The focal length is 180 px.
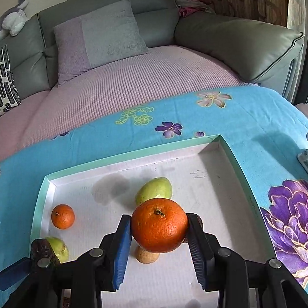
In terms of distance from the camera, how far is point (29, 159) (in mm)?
344

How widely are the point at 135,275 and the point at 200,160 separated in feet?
0.593

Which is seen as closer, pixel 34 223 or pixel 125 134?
pixel 34 223

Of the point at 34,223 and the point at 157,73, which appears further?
the point at 157,73

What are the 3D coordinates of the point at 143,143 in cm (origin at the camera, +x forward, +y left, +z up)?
(30.0, 1.7, 1.7)

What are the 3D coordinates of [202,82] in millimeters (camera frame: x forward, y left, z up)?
(438, -129, 198)

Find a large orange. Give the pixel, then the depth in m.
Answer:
(159, 225), 0.096 m

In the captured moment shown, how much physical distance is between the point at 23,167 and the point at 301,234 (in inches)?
21.14

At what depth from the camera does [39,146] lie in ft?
1.203

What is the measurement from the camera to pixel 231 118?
1.013ft

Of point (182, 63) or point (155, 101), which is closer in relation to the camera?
point (155, 101)

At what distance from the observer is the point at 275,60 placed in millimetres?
376

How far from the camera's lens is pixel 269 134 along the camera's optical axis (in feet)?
0.874

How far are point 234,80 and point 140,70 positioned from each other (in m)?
0.289

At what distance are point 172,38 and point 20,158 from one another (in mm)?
865

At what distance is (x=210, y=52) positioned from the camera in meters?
0.552

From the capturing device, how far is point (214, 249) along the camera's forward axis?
74 millimetres

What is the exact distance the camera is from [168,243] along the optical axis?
95 millimetres
